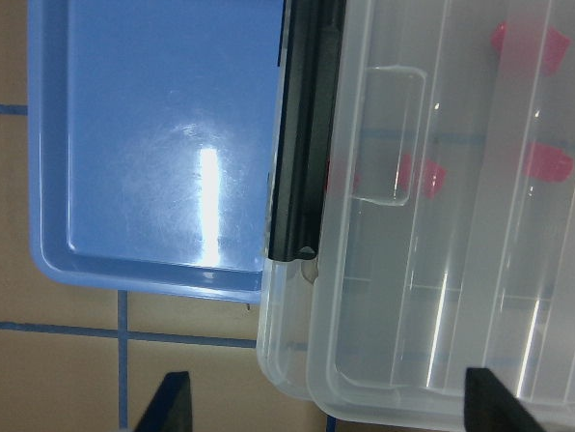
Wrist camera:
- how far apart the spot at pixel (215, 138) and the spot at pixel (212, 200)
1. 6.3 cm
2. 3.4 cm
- 1. 6.3 cm
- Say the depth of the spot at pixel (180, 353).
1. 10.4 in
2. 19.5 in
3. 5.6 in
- 2. 19.5 in
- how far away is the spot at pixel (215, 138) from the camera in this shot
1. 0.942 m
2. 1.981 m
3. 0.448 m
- 3. 0.448 m
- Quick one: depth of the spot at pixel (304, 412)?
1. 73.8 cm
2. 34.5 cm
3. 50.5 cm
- 3. 50.5 cm
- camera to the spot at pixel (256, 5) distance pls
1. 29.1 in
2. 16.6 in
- 2. 16.6 in
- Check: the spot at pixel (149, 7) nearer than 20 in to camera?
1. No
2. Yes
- 2. Yes
